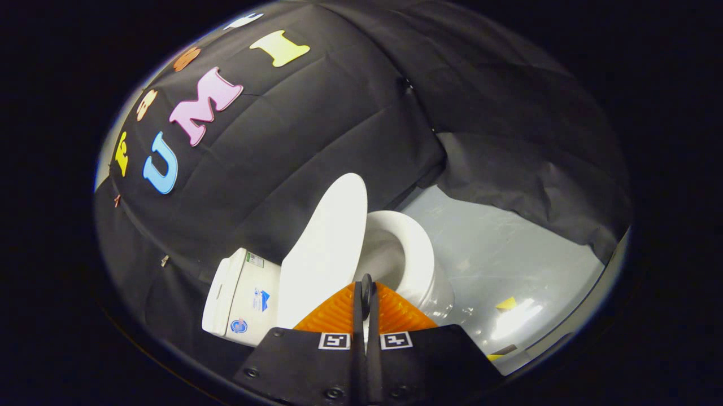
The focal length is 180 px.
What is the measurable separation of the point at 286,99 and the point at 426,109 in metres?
0.658

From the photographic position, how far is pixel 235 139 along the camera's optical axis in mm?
603

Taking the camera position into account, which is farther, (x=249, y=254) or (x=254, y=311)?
(x=249, y=254)

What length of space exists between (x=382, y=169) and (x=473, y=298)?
86.9cm

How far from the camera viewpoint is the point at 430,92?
0.593m

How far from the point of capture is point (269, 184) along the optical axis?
0.786 meters

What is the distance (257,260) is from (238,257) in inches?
3.10

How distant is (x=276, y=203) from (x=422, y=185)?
0.905 m

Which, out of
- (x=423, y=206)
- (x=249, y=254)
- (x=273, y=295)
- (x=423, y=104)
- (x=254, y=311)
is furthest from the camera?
(x=423, y=206)

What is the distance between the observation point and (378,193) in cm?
102.8

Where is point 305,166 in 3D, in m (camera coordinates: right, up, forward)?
(-0.285, 0.213, 0.801)

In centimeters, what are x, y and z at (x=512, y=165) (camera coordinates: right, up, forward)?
(62.9, 20.0, 57.8)

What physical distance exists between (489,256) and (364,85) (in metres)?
1.094

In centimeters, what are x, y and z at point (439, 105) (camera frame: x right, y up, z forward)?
(31.9, 50.3, 63.1)

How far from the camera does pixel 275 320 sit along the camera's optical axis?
375 mm

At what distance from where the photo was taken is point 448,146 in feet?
2.785

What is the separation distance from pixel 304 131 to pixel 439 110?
2.012 ft

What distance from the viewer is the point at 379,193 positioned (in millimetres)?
1027

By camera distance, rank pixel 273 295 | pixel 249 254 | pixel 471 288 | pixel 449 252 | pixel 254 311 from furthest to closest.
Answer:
1. pixel 449 252
2. pixel 471 288
3. pixel 249 254
4. pixel 273 295
5. pixel 254 311

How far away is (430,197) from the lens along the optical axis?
1213 mm

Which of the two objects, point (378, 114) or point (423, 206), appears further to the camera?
point (423, 206)

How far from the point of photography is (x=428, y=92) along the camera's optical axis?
0.599 meters

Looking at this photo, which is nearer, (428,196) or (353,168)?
(353,168)
